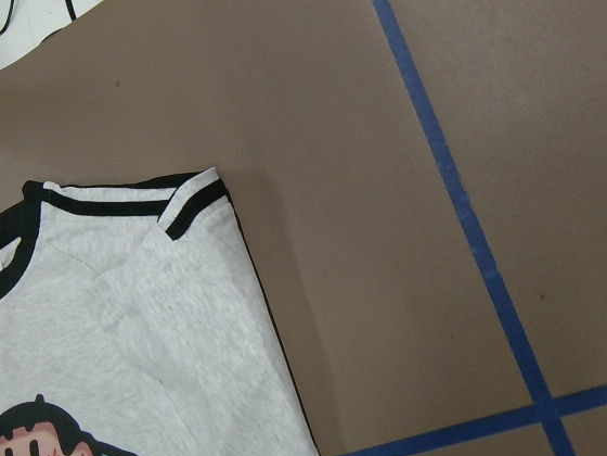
Tell me: the spot at (86, 252) or the spot at (496, 299), which is nearer the camera?
spot at (496, 299)
Need depth of the spot at (3, 95) from the camera. Answer in centimeters. Just the number.
46.6
Let me know the depth of the spot at (126, 103). Answer in centimeters. Just the number.
41.0
Ranking the spot at (515, 202) and the spot at (197, 83) by distance from the camera, which comes out farther?
spot at (197, 83)
Give the depth of the spot at (354, 240) relative to the camera. Answer in centimeters. Just the number.
32.1
What distance is there between the spot at (515, 202) and the spot at (86, 252)? Answer in centimeters. Just the number.
31.8
